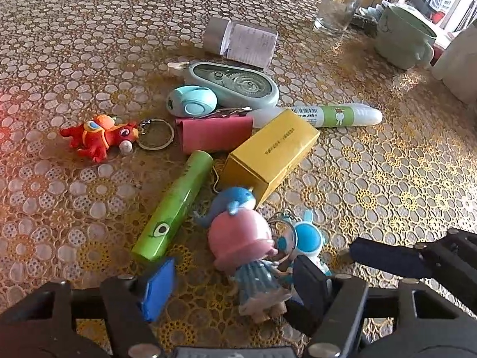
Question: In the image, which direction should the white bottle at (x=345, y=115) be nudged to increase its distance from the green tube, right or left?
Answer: right

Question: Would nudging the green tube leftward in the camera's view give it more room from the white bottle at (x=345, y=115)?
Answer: yes

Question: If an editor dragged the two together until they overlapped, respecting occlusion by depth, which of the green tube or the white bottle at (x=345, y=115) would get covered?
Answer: the white bottle

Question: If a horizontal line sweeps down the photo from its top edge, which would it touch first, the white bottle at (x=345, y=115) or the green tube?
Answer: the white bottle

